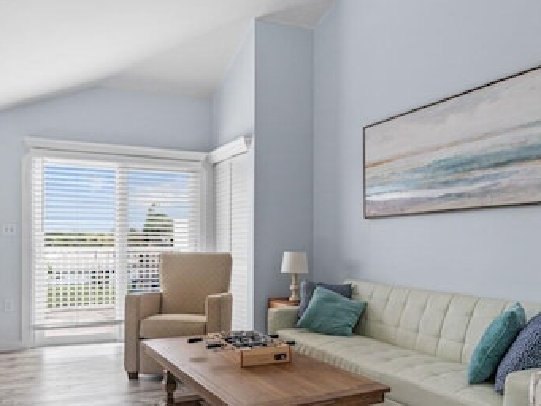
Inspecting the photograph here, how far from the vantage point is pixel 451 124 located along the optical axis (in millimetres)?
3312

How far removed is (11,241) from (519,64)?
176 inches

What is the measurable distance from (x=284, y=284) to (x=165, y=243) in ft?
5.03

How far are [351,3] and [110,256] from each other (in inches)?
135

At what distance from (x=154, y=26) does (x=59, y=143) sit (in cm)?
169

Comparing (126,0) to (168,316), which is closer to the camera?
(126,0)

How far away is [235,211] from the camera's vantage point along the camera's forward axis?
4831mm

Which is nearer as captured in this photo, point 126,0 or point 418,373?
point 418,373

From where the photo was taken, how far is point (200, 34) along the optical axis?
173 inches

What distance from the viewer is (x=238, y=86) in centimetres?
486

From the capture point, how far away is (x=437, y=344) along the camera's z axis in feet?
9.86

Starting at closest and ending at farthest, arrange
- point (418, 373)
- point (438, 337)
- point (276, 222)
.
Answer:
point (418, 373) → point (438, 337) → point (276, 222)

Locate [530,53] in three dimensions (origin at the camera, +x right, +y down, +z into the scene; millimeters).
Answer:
(1490, -855, 2913)

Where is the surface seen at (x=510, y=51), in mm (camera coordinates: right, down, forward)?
(1431, -903, 3026)

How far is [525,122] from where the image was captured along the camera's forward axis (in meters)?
2.86

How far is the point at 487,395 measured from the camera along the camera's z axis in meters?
2.22

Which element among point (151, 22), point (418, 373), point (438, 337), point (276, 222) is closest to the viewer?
point (418, 373)

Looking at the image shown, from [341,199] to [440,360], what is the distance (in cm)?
180

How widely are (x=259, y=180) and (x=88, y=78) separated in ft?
6.47

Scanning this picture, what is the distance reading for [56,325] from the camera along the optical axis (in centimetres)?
438

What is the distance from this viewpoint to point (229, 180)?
499 centimetres

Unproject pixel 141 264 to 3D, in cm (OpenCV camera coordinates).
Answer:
(-147, 70, 495)
